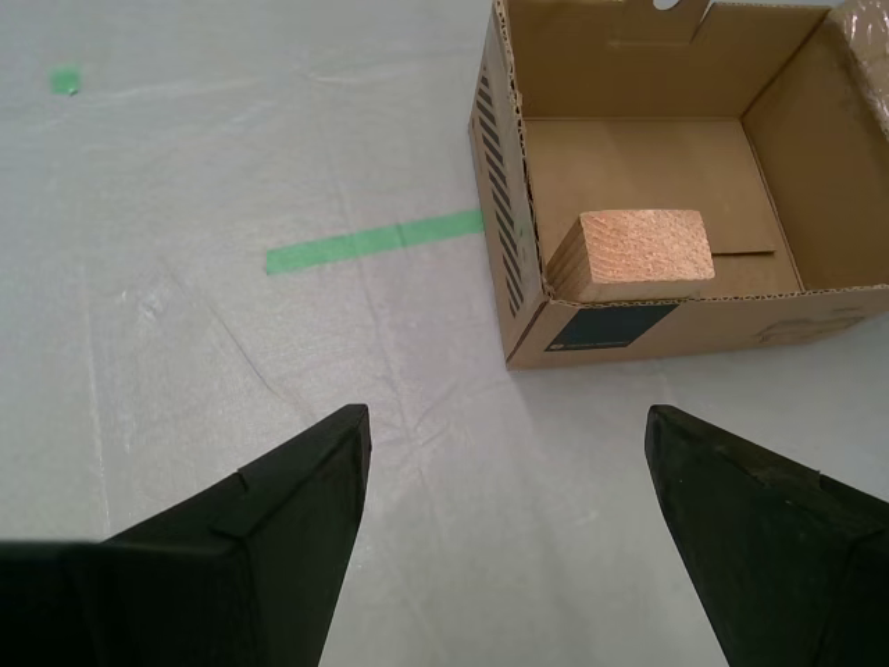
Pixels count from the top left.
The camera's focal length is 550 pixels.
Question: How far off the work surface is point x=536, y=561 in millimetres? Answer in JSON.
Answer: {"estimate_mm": 0}

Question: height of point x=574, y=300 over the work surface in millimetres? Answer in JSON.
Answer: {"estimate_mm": 103}

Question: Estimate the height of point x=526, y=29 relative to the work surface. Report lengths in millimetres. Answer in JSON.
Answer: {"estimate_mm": 88}

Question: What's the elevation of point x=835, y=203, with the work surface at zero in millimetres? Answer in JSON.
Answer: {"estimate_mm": 59}

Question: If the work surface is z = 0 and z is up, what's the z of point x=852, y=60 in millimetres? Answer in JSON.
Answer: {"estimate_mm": 109}

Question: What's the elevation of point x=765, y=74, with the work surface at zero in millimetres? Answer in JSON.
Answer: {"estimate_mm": 56}

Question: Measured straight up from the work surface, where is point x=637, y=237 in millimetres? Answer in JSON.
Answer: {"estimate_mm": 127}

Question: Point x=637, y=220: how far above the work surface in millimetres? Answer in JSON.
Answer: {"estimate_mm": 128}

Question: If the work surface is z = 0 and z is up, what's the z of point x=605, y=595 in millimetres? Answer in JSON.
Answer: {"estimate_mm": 0}

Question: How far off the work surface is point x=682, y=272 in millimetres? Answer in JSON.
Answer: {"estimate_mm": 125}

